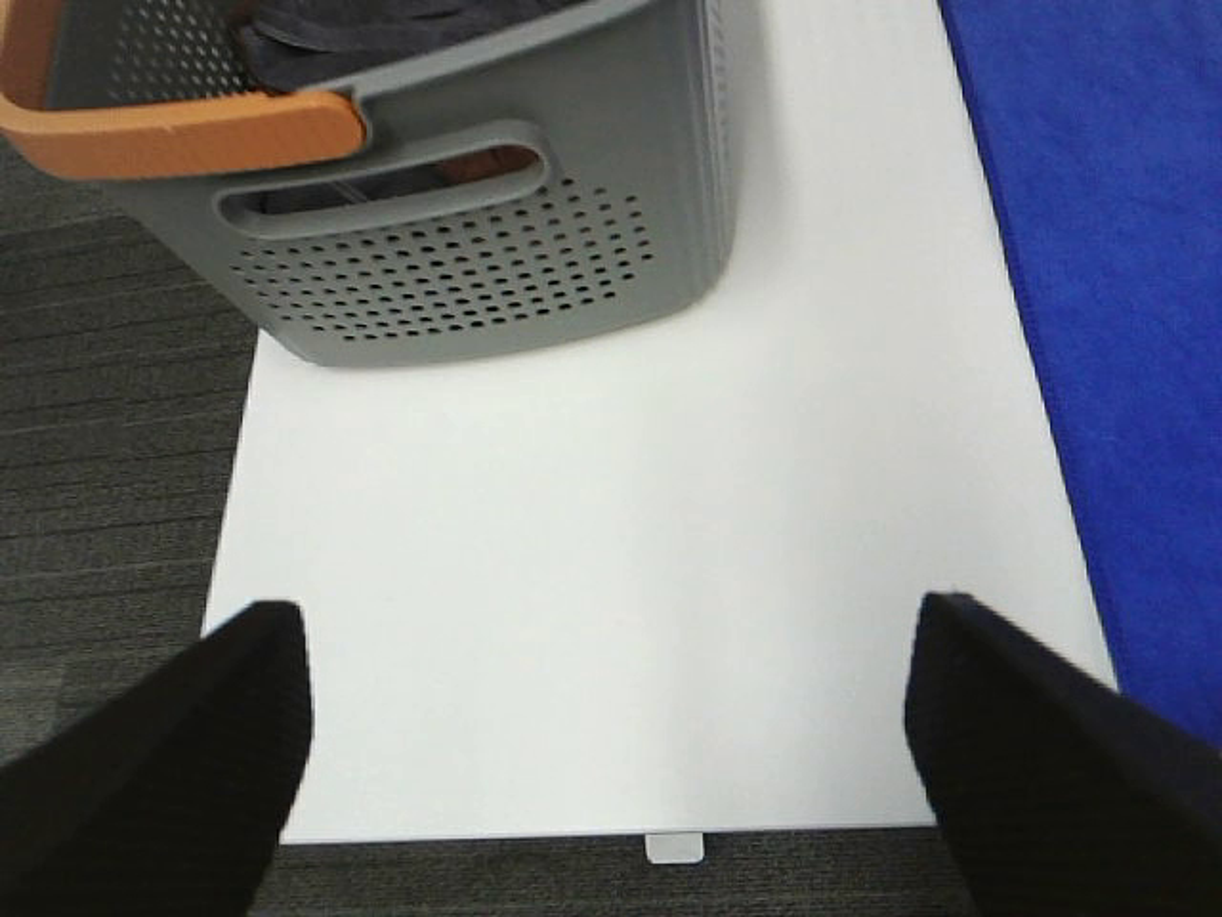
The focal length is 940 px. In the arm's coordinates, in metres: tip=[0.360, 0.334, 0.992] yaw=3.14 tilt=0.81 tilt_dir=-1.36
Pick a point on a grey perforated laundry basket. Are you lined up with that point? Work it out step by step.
Grey perforated laundry basket: pixel (478, 230)
Going straight down, the gripper lands at: (736, 783)
Gap right in the picture: about -0.082 m
Gap up in the picture: about 0.191 m
Picture right, in the arm's axes = (cos(yaw), sin(yaw)) = (cos(3.14), sin(3.14)) = (-1.000, 0.002)
Picture up, in the arm's axes = (-sin(yaw), cos(yaw)) = (-0.002, -1.000)
Move = gap right * picture right + gap up * picture up = -0.082 * (-1.000, 0.002) + 0.191 * (-0.002, -1.000) = (0.082, -0.191) m
Goal = tip + move = (0.360, 0.334) + (0.082, -0.191) = (0.442, 0.143) m
Distance to move = sqrt(0.082^2 + (-0.191)^2) = 0.208 m
Lined up (within 0.02 m)? 0.208 >= 0.02, so no
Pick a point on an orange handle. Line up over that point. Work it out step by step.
Orange handle: pixel (172, 130)
Going straight down, the gripper lands at: (736, 783)
Gap right in the picture: about -0.153 m
Gap up in the picture: about 0.179 m
Picture right, in the arm's axes = (cos(yaw), sin(yaw)) = (cos(3.14), sin(3.14)) = (-1.000, 0.002)
Picture up, in the arm's axes = (-sin(yaw), cos(yaw)) = (-0.002, -1.000)
Move = gap right * picture right + gap up * picture up = -0.153 * (-1.000, 0.002) + 0.179 * (-0.002, -1.000) = (0.153, -0.179) m
Goal = tip + move = (0.360, 0.334) + (0.153, -0.179) = (0.513, 0.155) m
Distance to move = sqrt(0.153^2 + (-0.179)^2) = 0.235 m
Lined up to begin with (within 0.02 m)? 0.235 >= 0.02, so no
